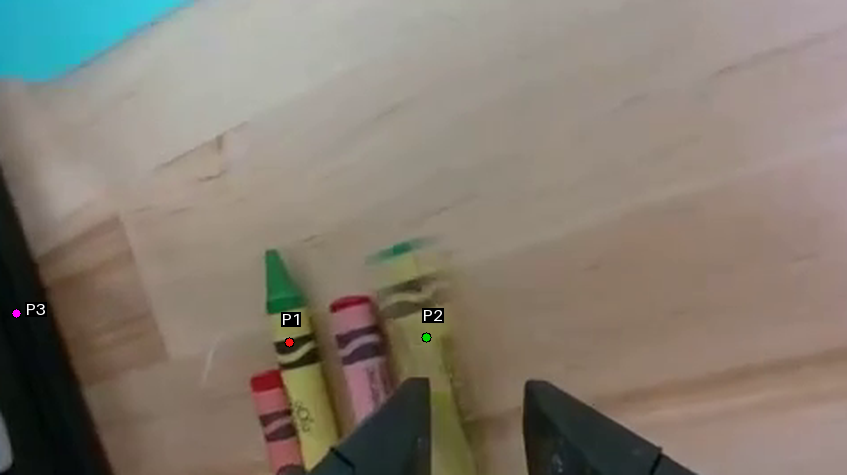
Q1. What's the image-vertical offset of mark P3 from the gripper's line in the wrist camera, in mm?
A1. 4 mm up

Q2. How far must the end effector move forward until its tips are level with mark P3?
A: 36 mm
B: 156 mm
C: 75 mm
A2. A

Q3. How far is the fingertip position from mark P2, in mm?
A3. 17 mm

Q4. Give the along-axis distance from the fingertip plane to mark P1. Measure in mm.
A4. 16 mm

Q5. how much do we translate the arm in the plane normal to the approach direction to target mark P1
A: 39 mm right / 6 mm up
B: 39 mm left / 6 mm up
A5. B

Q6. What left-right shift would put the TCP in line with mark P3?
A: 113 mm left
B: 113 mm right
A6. A

